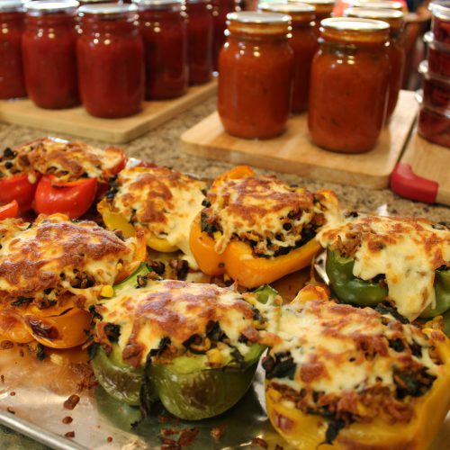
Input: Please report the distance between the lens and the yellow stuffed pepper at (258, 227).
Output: Measured from the camera, the yellow stuffed pepper at (258, 227) is 68.5 cm away.
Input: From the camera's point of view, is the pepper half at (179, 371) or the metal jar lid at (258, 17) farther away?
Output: Of the two, the metal jar lid at (258, 17) and the pepper half at (179, 371), the farther is the metal jar lid.
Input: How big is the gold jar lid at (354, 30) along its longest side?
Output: The true length of the gold jar lid at (354, 30), not its pixel size, is 6.4 cm.
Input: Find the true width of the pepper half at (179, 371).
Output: The true width of the pepper half at (179, 371) is 10.6 cm.
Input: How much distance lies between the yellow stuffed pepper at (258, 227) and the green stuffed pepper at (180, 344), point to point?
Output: The real-world distance between the yellow stuffed pepper at (258, 227) and the green stuffed pepper at (180, 344) is approximately 14.3 cm.
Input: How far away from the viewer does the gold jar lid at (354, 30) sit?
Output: The gold jar lid at (354, 30) appears at a camera distance of 83.9 cm.
